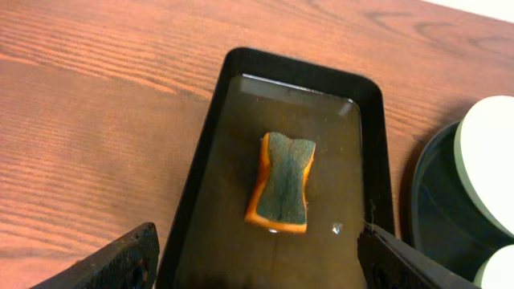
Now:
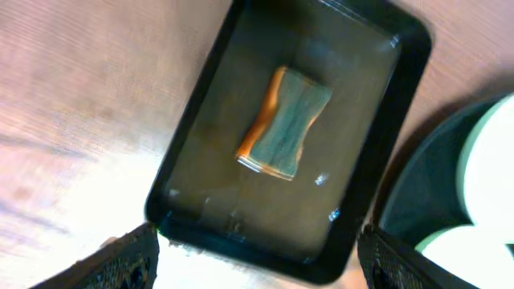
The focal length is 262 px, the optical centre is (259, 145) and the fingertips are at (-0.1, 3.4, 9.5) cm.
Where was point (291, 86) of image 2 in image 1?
[278, 143]
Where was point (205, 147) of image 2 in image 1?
[212, 220]
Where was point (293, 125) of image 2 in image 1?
[290, 177]
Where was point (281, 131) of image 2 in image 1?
[281, 185]
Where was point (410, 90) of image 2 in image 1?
[380, 126]
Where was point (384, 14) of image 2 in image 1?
[333, 81]
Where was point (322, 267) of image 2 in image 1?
out of view
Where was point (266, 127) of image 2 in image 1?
[265, 184]
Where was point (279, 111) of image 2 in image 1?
[273, 166]
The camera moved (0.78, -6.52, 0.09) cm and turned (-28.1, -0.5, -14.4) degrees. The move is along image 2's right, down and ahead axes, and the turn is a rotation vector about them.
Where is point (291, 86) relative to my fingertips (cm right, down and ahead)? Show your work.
Match in image 1: (278, 143)
Lens distortion: small
With the camera's turn undone = (278, 143) rotated by (28.1, 0.5, 14.4) degrees = (301, 10)
Shift in y = 10 - 86 = -76 px
Pixels from centre = 10 - 145 = -135 px
Depth = (focal length * move down - pixels from centre * move ahead) / shift = (262 * (-6.52) - (-135) * 0.09) / (-76) = (-1708.24 - (-12.15)) / (-76) = -1696.09 / (-76) = 22.3 cm
Right of the camera = (x - centre x) * depth / focal length = (291 - 259) * 22.3 / 262 = 2.7 cm
Down from the camera = (y - centre y) * depth / focal length = (86 - 145) * 22.3 / 262 = -5.0 cm
From the fingertips = (right, down, depth) - fingertips = (2.7, -5.0, 22.3) - (-0.1, 3.4, 9.5) = (2.8, -8.4, 12.8) cm
Between the fingers? no
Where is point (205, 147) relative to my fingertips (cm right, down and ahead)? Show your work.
Match in image 1: (212, 220)
Lens distortion: small
With the camera's turn undone = (212, 220) rotated by (28.1, 0.5, 14.4) degrees = (214, 76)
Shift in y = 76 - 147 = -71 px
Pixels from centre = 76 - 145 = -69 px
Depth = (focal length * move down - pixels from centre * move ahead) / shift = (262 * (-6.52) - (-69) * 0.09) / (-71) = (-1708.24 - (-6.21)) / (-71) = -1702.03 / (-71) = 24.0 cm
Right of the camera = (x - centre x) * depth / focal length = (205 - 259) * 24.0 / 262 = -4.9 cm
Down from the camera = (y - centre y) * depth / focal length = (147 - 145) * 24.0 / 262 = 0.2 cm
From the fingertips = (right, down, depth) - fingertips = (-4.9, 0.2, 24.0) - (-0.1, 3.4, 9.5) = (-4.8, -3.2, 14.5) cm
Between the fingers? no
